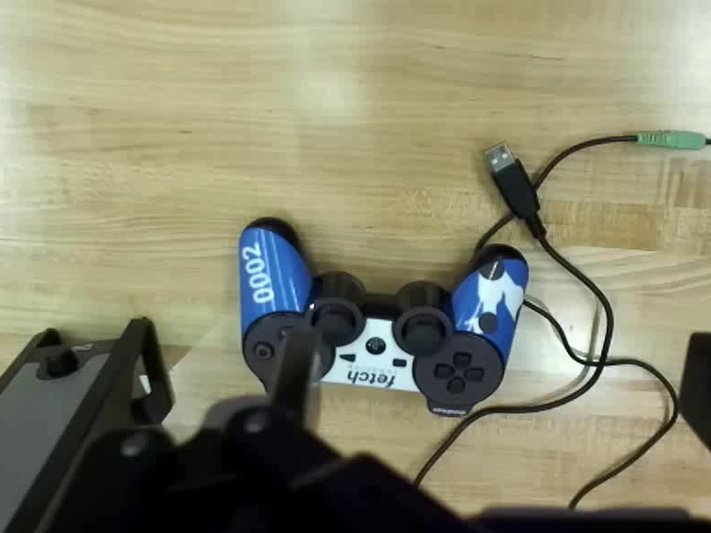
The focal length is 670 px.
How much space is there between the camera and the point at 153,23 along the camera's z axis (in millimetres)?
338

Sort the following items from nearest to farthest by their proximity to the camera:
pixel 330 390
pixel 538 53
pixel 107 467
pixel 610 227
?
pixel 107 467, pixel 538 53, pixel 610 227, pixel 330 390

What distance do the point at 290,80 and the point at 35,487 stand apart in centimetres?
22.0

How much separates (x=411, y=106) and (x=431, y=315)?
0.364ft

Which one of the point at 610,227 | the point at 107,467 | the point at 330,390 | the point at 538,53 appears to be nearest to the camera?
the point at 107,467

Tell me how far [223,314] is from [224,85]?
0.417 feet

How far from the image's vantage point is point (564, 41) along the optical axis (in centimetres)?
33.8

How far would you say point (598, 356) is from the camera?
390 mm

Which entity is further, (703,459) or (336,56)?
(703,459)

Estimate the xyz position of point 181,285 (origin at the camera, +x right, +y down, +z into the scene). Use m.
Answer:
(-0.098, 0.011, 0.380)

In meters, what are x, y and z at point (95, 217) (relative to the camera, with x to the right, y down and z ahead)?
(-0.141, -0.027, 0.369)

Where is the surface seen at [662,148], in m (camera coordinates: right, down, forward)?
(0.165, -0.064, 0.353)

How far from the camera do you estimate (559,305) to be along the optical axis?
0.380 metres

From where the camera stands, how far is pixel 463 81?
344 mm

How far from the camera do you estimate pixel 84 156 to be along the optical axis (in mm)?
359

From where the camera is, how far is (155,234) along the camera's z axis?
0.371 metres

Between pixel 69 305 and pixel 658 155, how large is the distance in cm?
33.7

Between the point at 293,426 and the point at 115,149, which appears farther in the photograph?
the point at 115,149

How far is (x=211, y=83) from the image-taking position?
1.138ft

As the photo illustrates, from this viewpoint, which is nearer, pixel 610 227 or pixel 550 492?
pixel 610 227

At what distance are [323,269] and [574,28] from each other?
182 mm

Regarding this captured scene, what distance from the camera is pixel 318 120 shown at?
0.351m

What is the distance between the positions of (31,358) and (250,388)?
118 millimetres
